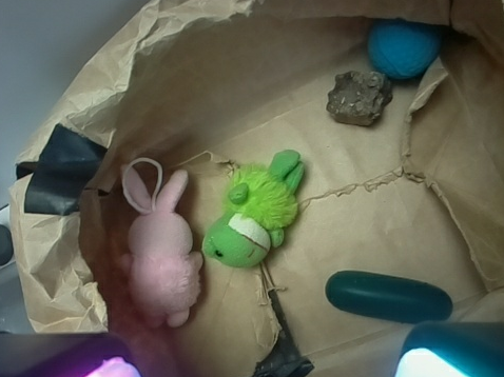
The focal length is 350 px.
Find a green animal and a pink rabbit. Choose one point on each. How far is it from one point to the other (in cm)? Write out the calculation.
Green animal: at (262, 204), depth ≈ 19.2 cm
Pink rabbit: at (160, 265), depth ≈ 20.0 cm
Difference across the image ≈ 6.8 cm
Depth difference = 20.0 - 19.2 = 0.8 cm
Total distance = √(difference across the image² + depth difference²) = √(6.8² + 0.8²) = 6.8 cm
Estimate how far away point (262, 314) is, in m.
0.22
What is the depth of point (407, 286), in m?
0.19
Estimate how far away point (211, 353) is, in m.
0.22
